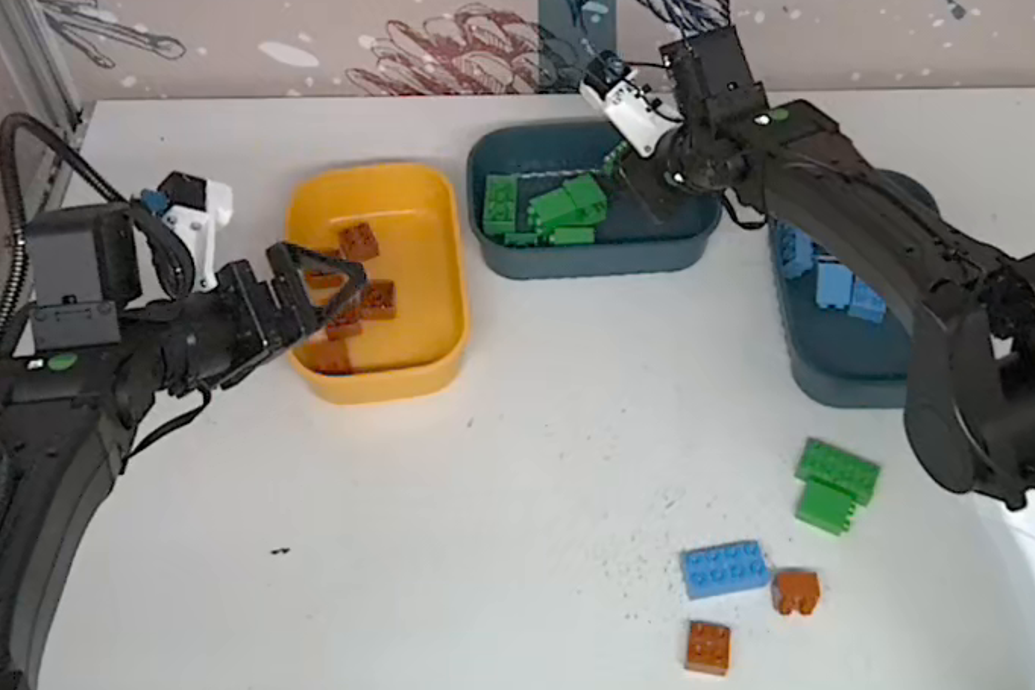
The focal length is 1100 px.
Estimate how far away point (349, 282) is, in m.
0.80
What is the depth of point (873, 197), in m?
0.72
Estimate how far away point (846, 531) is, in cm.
91.3
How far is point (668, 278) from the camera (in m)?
1.09
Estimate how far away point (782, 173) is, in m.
0.77
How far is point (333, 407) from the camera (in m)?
0.99
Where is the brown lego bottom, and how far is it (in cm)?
(709, 646), 84.0 cm
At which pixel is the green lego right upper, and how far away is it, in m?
(835, 467), 0.942 m
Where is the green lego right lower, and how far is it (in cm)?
(823, 507), 92.6 cm
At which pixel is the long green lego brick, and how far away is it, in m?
(501, 190), 1.144 m
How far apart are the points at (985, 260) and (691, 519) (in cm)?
38.4
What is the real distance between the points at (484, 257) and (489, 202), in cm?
6.5
